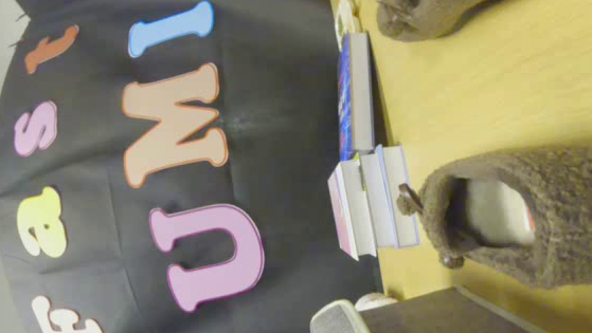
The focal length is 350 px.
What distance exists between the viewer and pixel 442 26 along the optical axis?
0.26 meters

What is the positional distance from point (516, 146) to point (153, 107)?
0.97 metres

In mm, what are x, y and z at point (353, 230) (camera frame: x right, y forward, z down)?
(82, 485, 106)

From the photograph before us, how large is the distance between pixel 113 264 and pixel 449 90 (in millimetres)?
1023

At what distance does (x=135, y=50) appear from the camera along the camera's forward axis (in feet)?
3.27

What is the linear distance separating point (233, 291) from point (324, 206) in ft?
1.23

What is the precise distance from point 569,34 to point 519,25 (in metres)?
0.06

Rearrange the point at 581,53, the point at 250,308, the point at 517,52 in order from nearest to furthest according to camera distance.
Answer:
the point at 581,53 < the point at 517,52 < the point at 250,308

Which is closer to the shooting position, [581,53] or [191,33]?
[581,53]

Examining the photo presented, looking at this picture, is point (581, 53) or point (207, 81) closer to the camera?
point (581, 53)

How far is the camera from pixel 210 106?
3.156 ft

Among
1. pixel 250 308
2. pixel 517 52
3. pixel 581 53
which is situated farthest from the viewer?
pixel 250 308

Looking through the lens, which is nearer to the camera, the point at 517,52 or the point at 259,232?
the point at 517,52

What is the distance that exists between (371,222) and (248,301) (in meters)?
0.59

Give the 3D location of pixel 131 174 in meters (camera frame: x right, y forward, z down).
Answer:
(-0.486, 0.956, -0.007)

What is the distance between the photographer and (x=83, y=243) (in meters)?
0.95

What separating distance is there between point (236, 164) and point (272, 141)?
0.387 feet

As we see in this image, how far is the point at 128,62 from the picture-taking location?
99.5cm

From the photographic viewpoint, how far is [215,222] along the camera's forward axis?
36.70 inches

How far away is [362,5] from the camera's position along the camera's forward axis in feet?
1.93

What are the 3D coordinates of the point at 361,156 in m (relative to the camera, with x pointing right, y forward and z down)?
(0.094, 0.506, -0.017)

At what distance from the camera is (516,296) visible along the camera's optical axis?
0.755 ft

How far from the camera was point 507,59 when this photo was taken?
0.754ft
